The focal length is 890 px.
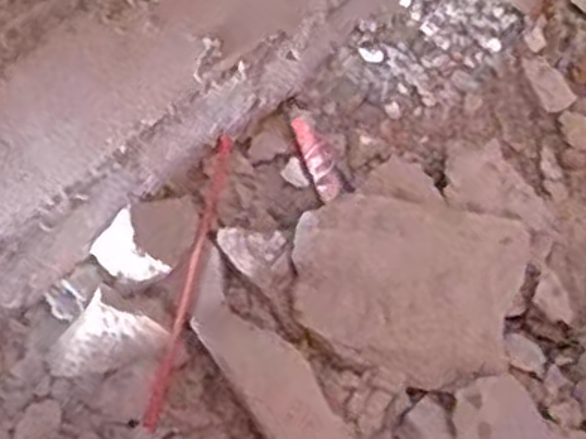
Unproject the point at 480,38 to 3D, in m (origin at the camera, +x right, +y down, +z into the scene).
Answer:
(0.199, -0.192, 0.919)

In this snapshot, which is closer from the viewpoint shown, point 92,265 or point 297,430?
point 297,430

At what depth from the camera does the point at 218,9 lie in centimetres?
62.9

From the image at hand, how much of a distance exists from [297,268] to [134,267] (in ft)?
0.45

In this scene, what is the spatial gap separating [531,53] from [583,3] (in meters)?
0.09

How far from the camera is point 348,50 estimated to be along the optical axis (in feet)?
2.91

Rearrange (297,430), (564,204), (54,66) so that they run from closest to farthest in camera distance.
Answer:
(54,66) → (297,430) → (564,204)

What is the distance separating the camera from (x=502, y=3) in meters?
0.93

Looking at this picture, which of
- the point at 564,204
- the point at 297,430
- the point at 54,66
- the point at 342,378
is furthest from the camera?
the point at 564,204

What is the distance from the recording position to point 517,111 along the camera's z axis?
0.89 m

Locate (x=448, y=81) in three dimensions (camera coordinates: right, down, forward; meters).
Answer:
(0.160, -0.141, 0.895)

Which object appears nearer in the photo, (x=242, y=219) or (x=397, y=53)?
(x=242, y=219)

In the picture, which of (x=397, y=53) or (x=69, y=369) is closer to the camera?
(x=69, y=369)

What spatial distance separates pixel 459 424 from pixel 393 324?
3.73 inches

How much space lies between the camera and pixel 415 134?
872 mm

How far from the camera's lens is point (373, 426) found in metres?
0.73

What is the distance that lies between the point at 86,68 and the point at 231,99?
215 millimetres

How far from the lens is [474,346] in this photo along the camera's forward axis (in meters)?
0.74

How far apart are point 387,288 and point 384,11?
0.985 feet

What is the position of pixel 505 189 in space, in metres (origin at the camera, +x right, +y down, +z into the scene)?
(0.194, -0.027, 0.800)

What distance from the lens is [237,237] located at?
782 millimetres

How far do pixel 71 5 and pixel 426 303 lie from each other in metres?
0.39

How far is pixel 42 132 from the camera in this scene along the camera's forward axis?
582 millimetres
